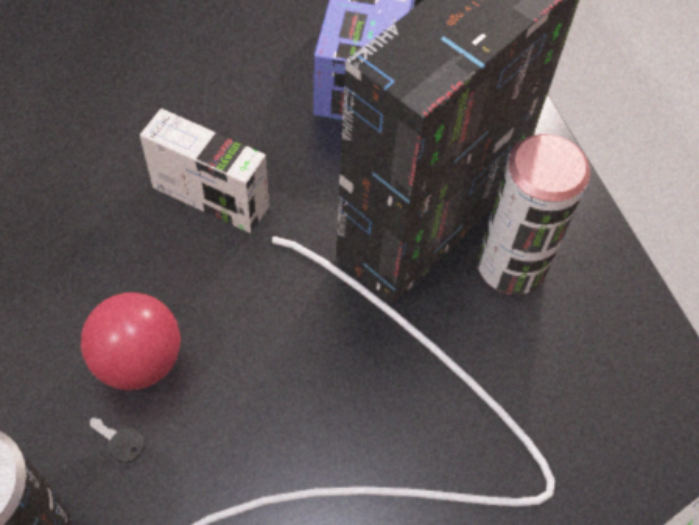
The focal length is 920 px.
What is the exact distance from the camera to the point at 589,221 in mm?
731

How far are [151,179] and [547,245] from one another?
0.308m

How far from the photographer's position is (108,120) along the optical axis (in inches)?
30.07

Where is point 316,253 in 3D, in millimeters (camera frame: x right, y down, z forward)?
(-25, -7, 708)

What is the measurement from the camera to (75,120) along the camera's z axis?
76.2cm

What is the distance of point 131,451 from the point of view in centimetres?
62.4

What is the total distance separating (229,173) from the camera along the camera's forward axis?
658 millimetres

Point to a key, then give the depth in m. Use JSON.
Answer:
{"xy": [120, 441], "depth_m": 0.625}

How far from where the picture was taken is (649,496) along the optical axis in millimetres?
623

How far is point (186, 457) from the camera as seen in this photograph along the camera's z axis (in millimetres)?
625

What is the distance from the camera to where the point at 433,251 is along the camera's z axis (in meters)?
0.681

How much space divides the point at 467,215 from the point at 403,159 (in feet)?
0.531

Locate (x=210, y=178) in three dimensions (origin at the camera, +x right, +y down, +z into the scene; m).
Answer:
(-0.101, -0.061, 0.674)

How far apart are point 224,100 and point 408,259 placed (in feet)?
0.788
